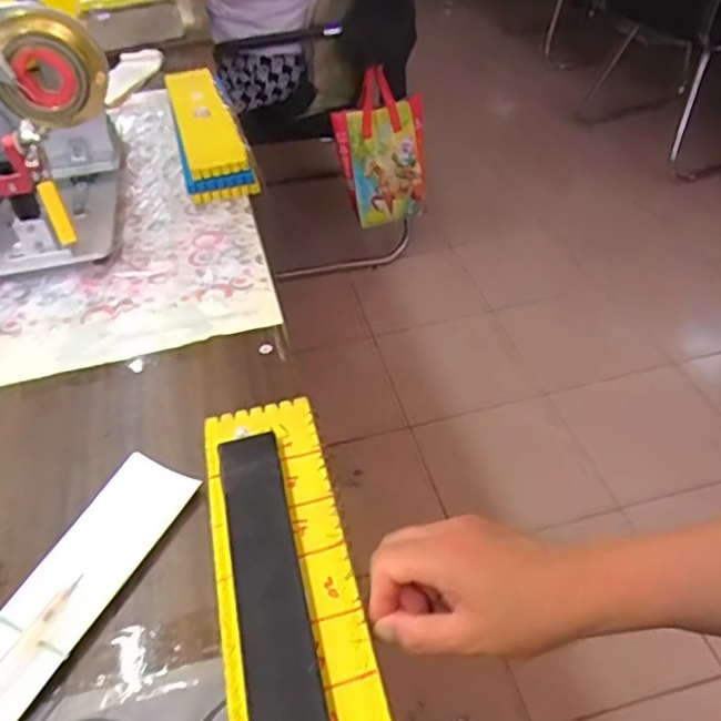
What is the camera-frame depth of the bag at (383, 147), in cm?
152.1
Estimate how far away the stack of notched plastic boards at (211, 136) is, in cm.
89.2
